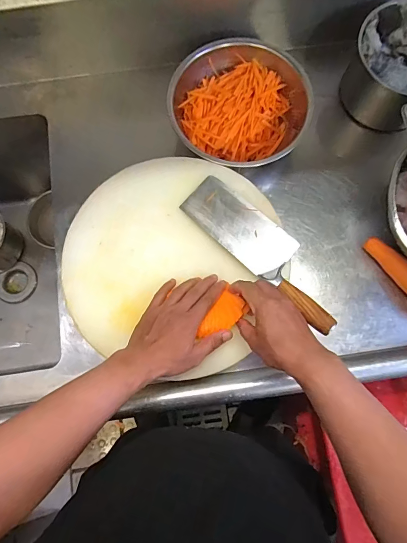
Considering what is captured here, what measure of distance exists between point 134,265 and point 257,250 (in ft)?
0.653

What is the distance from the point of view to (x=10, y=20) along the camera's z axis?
2.000ft

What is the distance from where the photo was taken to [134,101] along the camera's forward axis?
0.739 metres

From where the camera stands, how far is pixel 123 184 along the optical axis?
596 mm

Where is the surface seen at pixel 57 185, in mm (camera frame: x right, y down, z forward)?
(-287, -169, 705)

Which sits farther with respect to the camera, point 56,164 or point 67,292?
point 56,164

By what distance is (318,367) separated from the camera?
41.4 cm

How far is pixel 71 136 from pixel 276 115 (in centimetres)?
40.1

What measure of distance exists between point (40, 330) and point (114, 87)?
63.8 cm

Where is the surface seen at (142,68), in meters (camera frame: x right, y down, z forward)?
(-0.123, -0.406, 0.718)

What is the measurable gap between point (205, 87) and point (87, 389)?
1.780 feet

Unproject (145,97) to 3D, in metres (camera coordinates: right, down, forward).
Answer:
(-0.119, -0.358, 0.740)

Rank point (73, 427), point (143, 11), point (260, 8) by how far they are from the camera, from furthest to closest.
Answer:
1. point (260, 8)
2. point (143, 11)
3. point (73, 427)

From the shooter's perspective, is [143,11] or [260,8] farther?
[260,8]

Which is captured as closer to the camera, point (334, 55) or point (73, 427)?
point (73, 427)

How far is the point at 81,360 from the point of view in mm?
628

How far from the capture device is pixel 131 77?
72.1 cm

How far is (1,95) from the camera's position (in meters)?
0.717

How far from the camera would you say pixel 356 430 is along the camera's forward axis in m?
0.377

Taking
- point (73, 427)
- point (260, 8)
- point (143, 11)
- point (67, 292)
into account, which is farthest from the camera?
point (260, 8)

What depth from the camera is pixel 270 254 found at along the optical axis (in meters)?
0.559

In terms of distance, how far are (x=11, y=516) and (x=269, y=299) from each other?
1.158 feet

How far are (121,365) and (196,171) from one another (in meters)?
0.338
